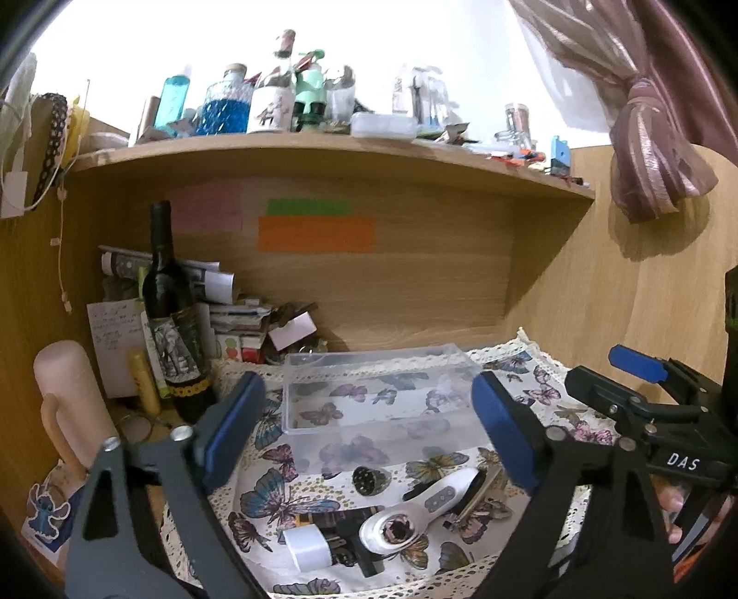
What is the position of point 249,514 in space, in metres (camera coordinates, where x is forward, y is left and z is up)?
(0.193, 0.114, -0.207)

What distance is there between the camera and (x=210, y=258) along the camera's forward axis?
17.26 inches

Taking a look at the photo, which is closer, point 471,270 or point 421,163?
point 421,163

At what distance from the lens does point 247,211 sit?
435 mm

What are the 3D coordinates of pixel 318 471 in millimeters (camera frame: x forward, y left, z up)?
(258, 55, -185)

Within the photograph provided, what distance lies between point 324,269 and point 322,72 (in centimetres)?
33.8

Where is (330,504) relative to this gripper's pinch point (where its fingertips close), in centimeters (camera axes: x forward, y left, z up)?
(9.4, 3.8, -17.0)

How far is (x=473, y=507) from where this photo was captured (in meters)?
0.201

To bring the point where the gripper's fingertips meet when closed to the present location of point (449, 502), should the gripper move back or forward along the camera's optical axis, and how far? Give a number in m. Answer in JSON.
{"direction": "forward", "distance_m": 0.084}

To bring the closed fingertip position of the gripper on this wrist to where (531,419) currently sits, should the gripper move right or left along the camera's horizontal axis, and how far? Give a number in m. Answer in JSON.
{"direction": "right", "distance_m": 0.052}

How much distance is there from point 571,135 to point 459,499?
64.6cm

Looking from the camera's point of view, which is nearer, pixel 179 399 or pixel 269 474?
pixel 269 474

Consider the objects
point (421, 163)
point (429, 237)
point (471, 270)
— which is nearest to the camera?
point (421, 163)

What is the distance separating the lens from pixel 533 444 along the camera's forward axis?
63 mm

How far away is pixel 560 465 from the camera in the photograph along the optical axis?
53 mm

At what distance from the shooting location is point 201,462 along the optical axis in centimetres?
5.9

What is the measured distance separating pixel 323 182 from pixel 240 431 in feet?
1.455

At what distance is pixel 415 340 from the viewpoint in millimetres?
578

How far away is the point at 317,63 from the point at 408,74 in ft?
0.531

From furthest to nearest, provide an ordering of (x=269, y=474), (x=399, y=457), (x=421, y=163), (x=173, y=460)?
(x=421, y=163)
(x=399, y=457)
(x=269, y=474)
(x=173, y=460)

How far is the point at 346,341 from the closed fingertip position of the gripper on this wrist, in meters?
0.416

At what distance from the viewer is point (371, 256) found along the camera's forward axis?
0.510 meters

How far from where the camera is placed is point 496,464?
27.2 cm

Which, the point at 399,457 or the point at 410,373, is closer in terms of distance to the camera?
the point at 399,457

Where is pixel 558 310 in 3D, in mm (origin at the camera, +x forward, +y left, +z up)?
(448, -355, -24)

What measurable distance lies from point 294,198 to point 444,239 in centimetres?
29.1

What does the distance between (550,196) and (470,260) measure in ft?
0.707
